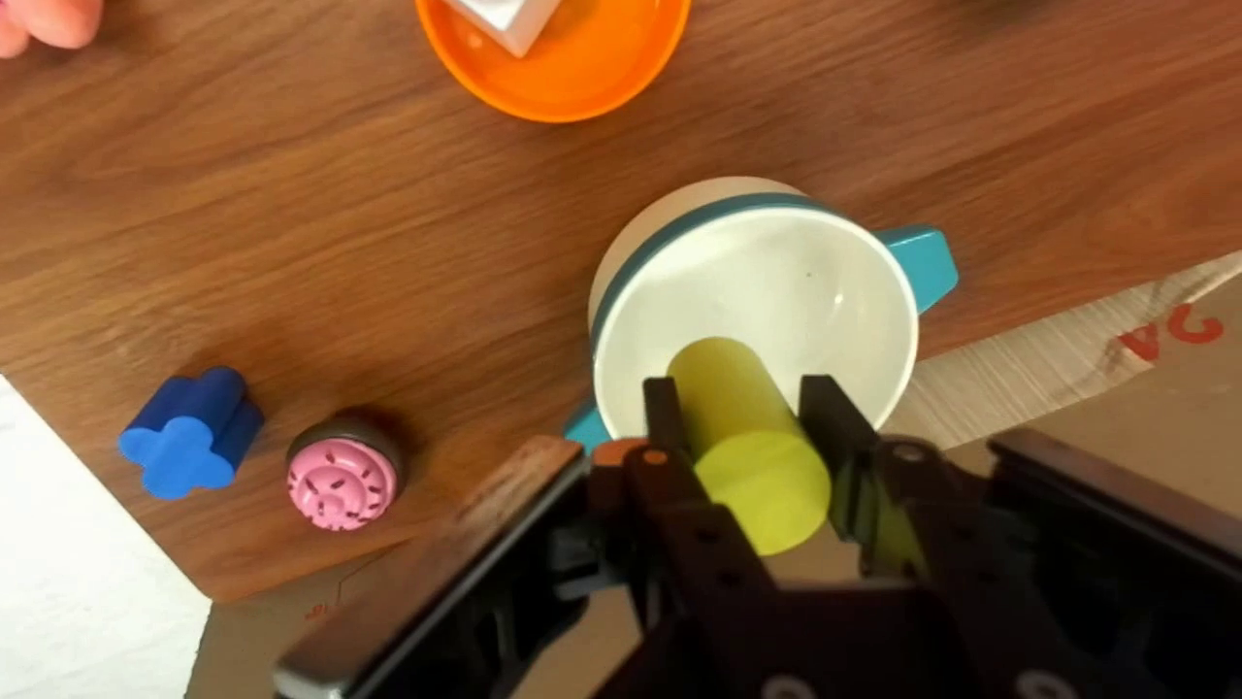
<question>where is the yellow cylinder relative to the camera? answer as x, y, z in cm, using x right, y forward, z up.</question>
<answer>(2.5, 12.4, -2.1)</answer>
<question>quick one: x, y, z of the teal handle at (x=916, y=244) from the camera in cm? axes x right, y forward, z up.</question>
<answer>(10.7, 25.6, 3.8)</answer>
